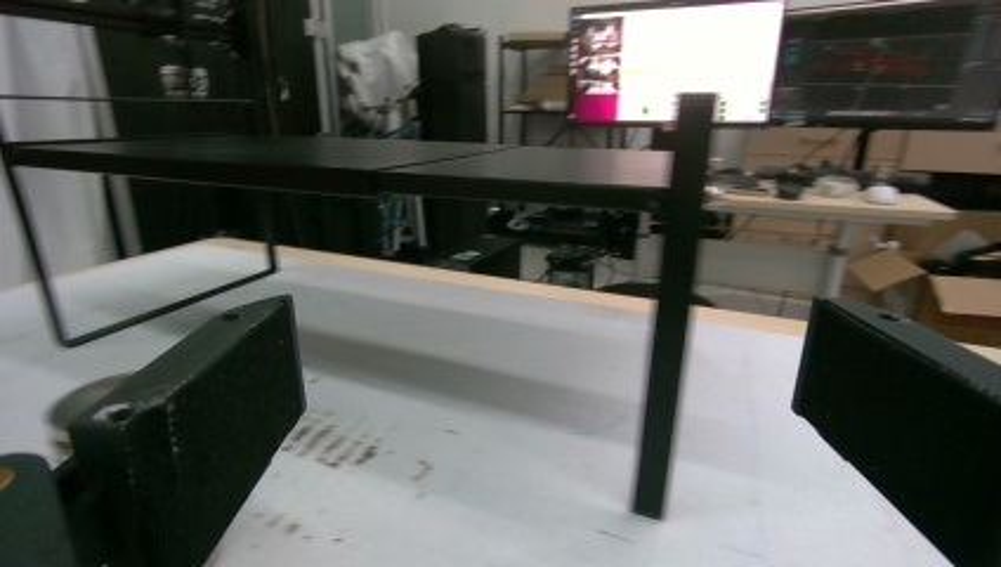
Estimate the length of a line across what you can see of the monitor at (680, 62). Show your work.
True size ≈ 59.1 cm
Edges: (570, 62), (775, 62)
Size in pixels = 775 − 570 = 205 px
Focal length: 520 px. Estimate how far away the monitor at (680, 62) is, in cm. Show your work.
Distance = focal length × true size ÷ size in pixels = 520 × 59.1 ÷ 205 = 149.9 cm
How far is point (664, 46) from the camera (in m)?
1.51
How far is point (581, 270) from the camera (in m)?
1.71
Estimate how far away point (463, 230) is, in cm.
258.7
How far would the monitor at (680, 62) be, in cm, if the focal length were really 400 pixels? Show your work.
Distance = focal length × true size ÷ size in pixels = 400 × 59.1 ÷ 205 = 115.3 cm
